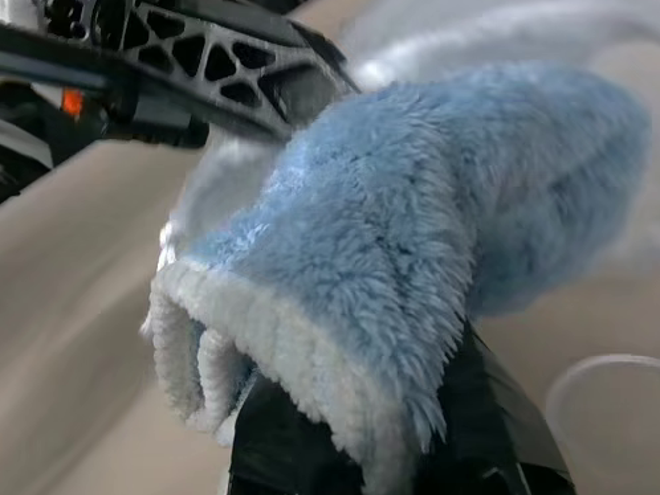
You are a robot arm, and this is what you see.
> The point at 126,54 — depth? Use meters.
Approximately 0.127 m.
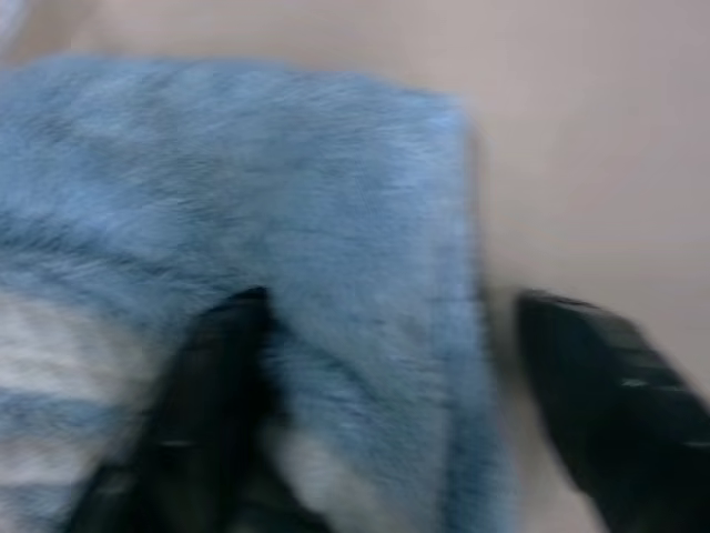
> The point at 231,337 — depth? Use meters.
Approximately 0.074 m.
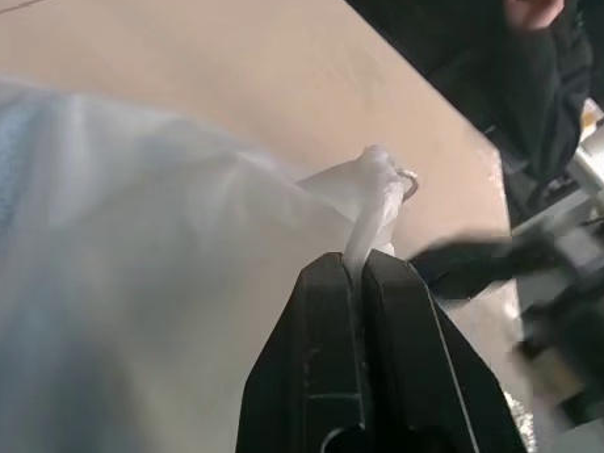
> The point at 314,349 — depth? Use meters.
Approximately 0.064 m.
